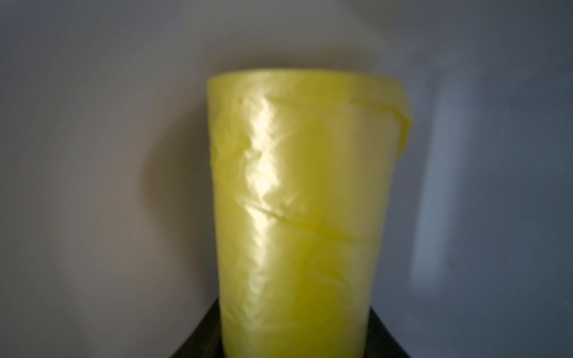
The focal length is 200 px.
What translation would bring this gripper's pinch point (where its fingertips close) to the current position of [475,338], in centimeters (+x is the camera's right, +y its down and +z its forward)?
(8.9, 2.2, 0.1)

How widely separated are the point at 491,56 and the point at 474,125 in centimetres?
2.1

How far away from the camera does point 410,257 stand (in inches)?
3.43

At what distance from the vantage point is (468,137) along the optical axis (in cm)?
7.4

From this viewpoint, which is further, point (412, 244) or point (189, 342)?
point (412, 244)

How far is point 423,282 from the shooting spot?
0.090 meters

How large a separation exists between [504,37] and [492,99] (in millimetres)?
18

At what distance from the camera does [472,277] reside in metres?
0.086

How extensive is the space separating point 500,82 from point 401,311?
0.318 ft

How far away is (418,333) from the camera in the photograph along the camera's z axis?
0.325ft

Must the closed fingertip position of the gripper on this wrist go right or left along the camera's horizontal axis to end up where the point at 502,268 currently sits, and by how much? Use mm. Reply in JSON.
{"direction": "right", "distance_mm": 89}

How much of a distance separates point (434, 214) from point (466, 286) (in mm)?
37

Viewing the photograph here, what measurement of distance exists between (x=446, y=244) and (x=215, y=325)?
0.093 metres

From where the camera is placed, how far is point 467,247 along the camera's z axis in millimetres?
83

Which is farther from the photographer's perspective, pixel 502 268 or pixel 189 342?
pixel 502 268

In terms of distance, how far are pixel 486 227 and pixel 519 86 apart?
49 mm

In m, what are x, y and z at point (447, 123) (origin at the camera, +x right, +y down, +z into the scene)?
(0.059, -0.018, 0.074)

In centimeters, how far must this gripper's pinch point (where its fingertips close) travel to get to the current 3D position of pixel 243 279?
4.8

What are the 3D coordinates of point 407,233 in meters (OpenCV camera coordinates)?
(0.051, 0.023, 0.084)

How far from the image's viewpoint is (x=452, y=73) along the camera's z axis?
0.070 metres

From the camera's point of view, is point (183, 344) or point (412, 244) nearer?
point (183, 344)

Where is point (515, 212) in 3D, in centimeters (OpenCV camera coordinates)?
(8.8, 1.4, 7.7)

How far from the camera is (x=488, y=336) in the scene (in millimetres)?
95

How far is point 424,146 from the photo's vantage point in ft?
0.251

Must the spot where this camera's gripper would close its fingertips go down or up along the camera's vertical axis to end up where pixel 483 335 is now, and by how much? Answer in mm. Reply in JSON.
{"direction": "down", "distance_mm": 20}
